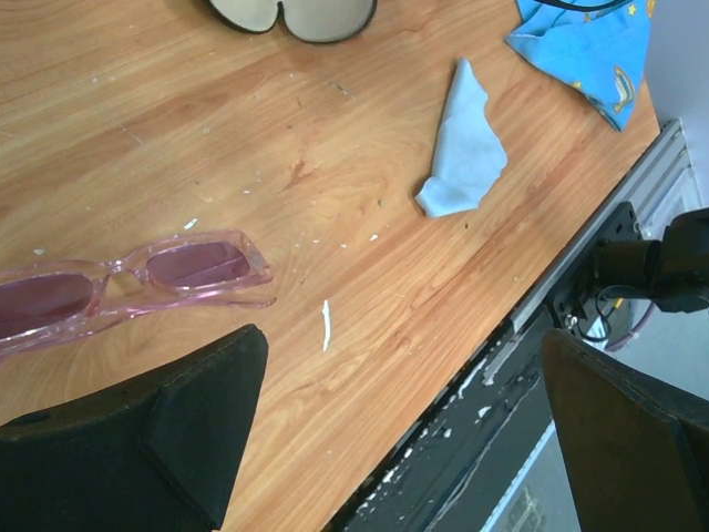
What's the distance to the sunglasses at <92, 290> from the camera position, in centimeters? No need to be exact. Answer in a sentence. From where the picture was taken, the sunglasses at <92, 290> is about 23 centimeters away.
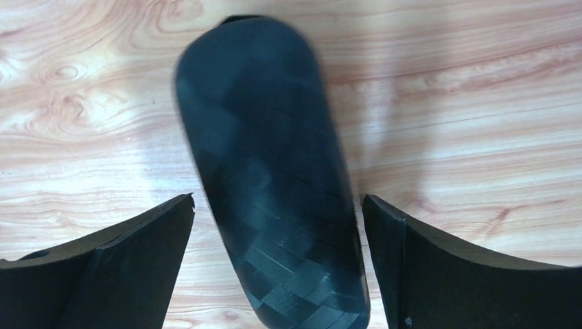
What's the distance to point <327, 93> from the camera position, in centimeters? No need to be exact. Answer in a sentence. From where the picture was taken, point <327, 93> is about 13 centimeters away.
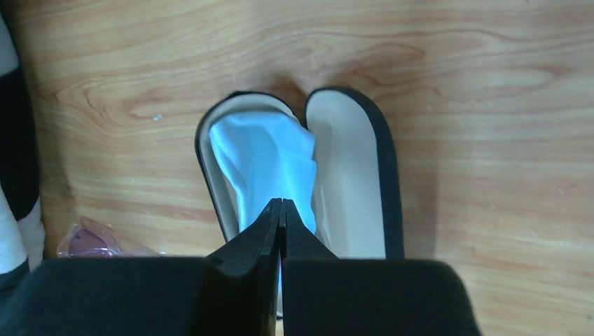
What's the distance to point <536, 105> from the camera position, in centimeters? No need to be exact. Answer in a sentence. From where the picture was taken, point <536, 105> is about 13 centimeters away.
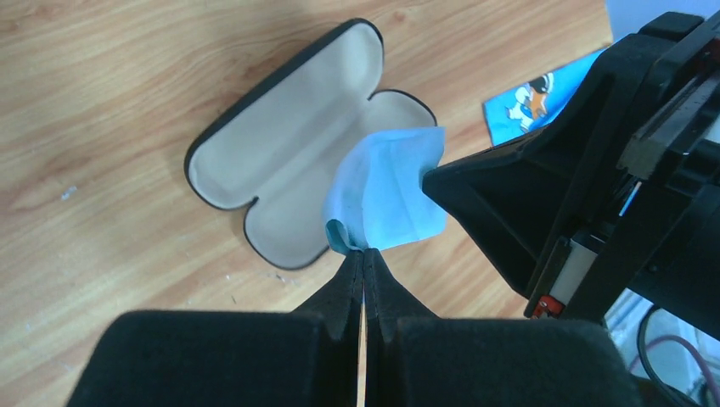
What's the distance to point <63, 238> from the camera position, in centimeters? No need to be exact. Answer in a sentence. From where the picture was taken, point <63, 238> is about 21 centimeters away.
